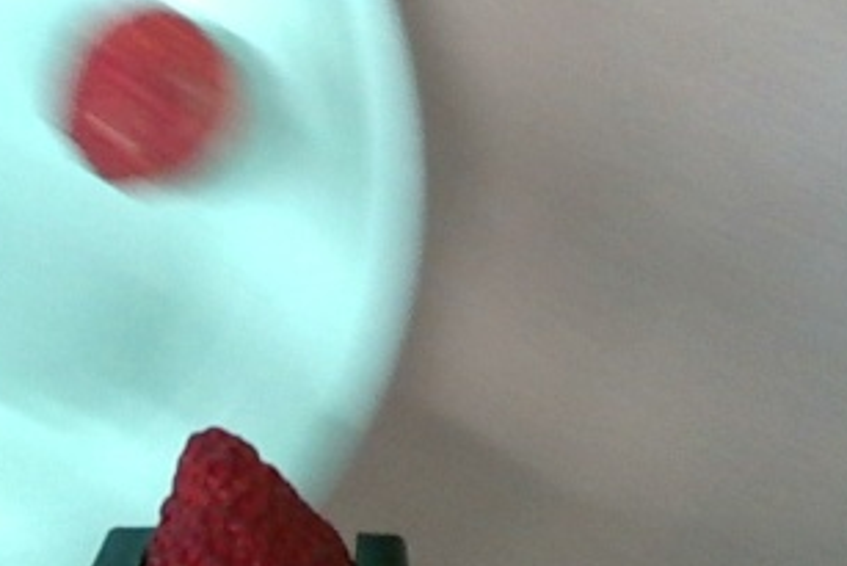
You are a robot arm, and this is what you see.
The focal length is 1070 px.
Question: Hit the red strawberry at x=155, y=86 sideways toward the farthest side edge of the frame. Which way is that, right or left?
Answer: right

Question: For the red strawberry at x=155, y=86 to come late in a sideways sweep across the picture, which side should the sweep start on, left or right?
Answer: right

